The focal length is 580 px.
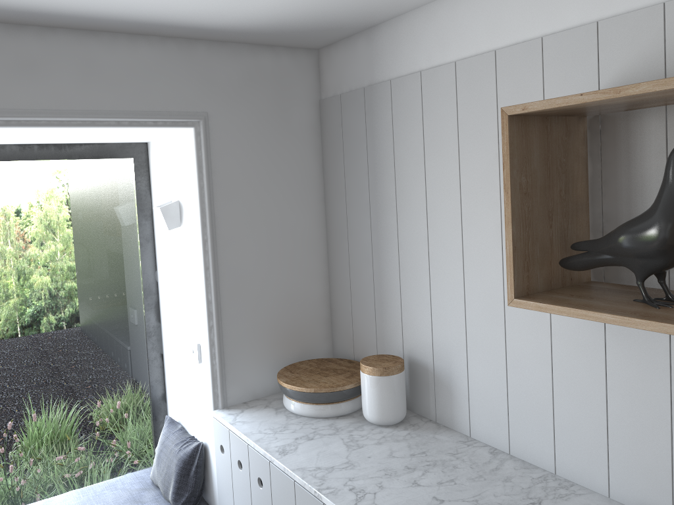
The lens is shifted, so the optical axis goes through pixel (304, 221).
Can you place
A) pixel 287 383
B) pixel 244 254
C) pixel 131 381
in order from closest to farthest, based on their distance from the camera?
pixel 287 383 < pixel 244 254 < pixel 131 381

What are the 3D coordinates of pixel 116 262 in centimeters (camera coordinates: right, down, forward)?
(-84, 19, 261)

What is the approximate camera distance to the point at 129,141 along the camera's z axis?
2532 mm

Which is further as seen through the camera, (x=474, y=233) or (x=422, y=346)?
(x=422, y=346)

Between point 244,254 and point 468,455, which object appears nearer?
point 468,455

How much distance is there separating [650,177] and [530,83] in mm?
411

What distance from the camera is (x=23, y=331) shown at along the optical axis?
241cm

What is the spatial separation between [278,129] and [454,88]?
79 cm

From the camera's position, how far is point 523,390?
1675 millimetres

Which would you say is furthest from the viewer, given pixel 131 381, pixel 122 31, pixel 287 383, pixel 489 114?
pixel 131 381

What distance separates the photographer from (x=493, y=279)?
1.74m

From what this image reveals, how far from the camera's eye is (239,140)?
2256 mm

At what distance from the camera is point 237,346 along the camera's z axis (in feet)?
7.45

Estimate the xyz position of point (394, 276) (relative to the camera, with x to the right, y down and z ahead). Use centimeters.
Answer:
(33, 20, 212)

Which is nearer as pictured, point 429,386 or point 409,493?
point 409,493

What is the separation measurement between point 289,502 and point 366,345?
722mm

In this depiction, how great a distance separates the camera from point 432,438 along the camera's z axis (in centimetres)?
188

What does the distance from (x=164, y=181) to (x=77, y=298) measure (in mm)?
636

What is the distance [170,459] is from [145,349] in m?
0.52

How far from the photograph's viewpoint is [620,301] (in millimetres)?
1228

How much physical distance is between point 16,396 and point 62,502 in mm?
479

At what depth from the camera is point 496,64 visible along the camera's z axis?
1663 millimetres

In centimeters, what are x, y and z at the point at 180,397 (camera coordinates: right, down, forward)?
(-54, 77, 255)
